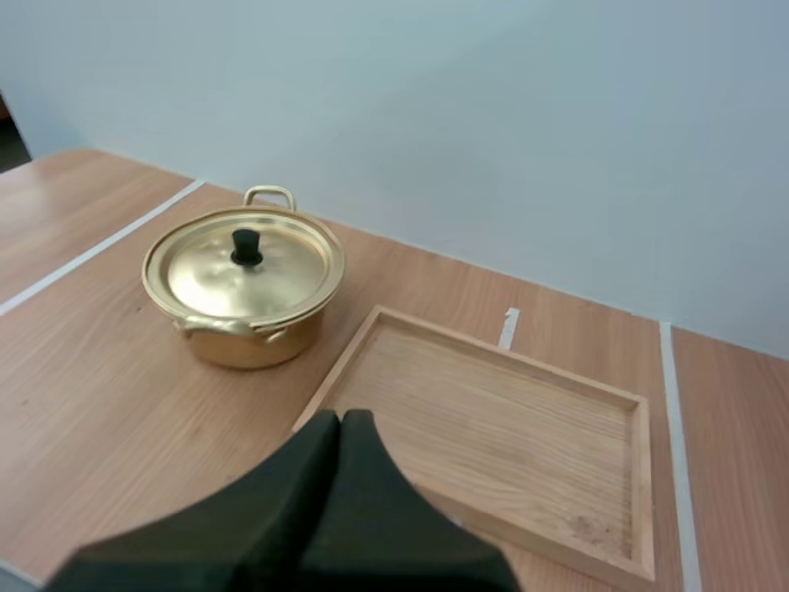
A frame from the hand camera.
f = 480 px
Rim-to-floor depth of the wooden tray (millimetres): 16 millimetres
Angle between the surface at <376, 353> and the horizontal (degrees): 1 deg
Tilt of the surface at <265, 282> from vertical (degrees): 83 deg
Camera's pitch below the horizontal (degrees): 40 deg
